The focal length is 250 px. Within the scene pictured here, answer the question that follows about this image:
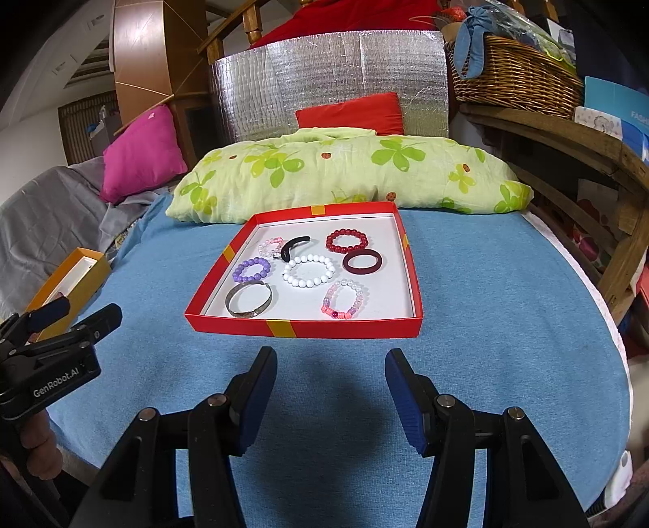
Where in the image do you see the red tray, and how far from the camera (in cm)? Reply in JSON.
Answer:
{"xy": [300, 327], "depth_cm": 24.1}

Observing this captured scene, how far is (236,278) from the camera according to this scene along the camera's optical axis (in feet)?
1.105

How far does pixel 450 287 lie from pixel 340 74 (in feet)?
3.129

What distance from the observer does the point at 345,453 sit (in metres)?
0.164

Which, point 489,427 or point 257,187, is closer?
point 489,427

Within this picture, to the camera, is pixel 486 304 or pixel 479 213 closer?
pixel 486 304

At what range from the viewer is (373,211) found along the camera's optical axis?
0.426m

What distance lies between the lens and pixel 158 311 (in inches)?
12.66

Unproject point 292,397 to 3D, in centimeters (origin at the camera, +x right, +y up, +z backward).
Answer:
(-3.2, -9.9, -20.7)

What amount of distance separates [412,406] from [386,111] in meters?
0.992

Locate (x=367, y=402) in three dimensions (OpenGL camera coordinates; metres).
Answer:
(0.033, -0.098, -0.194)

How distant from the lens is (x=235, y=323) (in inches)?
9.97

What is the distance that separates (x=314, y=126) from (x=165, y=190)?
615 millimetres

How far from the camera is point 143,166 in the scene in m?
0.637

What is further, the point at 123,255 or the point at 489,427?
the point at 123,255

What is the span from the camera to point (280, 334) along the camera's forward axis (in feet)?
0.836

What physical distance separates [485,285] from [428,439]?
282 millimetres

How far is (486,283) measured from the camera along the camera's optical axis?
283 millimetres
